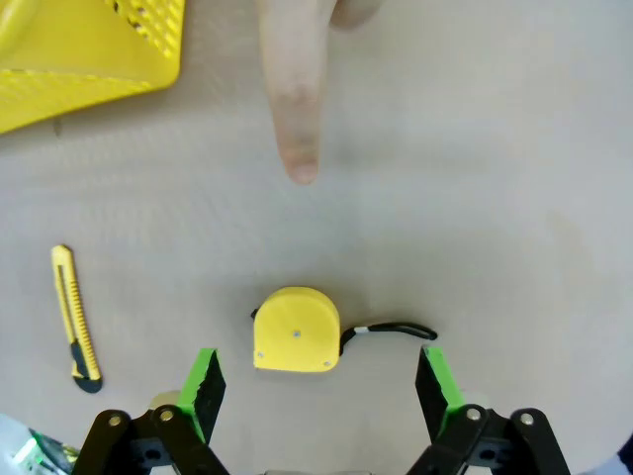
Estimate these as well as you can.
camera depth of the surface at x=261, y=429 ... 274 millimeters
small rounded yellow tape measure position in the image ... x=296, y=331
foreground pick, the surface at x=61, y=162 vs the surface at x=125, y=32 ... the surface at x=125, y=32
